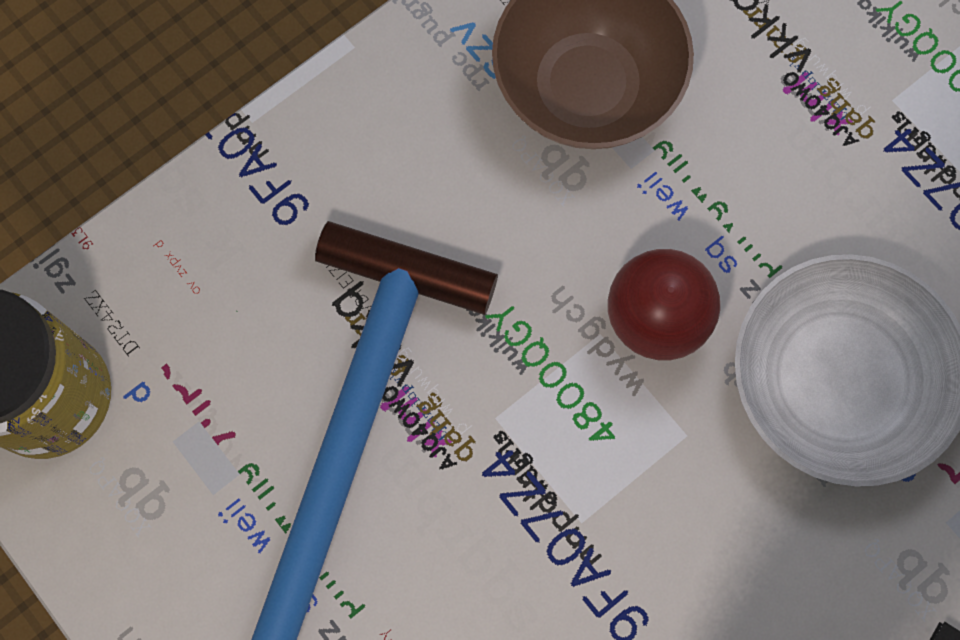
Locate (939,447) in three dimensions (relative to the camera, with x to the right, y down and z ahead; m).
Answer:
(0.268, 0.074, 0.787)

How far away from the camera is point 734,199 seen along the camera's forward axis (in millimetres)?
856

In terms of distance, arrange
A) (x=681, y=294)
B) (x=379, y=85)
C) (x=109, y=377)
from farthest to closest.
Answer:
(x=379, y=85)
(x=109, y=377)
(x=681, y=294)

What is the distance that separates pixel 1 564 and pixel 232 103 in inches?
23.62

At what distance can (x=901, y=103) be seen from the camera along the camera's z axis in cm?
87.1

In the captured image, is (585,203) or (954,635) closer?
(954,635)

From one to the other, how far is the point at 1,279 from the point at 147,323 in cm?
83.3

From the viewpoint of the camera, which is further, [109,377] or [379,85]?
[379,85]

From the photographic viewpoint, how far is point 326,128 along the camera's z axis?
2.853ft

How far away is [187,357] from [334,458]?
0.390 ft

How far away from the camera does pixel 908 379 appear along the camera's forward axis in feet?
2.696

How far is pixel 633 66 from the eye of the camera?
0.874m

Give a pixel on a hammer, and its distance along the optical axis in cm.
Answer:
(359, 399), 80.0 cm

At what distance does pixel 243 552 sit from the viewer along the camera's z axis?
80.3 centimetres

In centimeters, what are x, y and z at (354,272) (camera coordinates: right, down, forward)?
(-7.7, -2.9, 83.0)

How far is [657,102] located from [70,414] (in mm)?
403

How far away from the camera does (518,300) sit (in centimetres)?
84.1

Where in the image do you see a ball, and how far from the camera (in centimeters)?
(664, 304), 77.1 centimeters

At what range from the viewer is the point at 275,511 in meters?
0.809
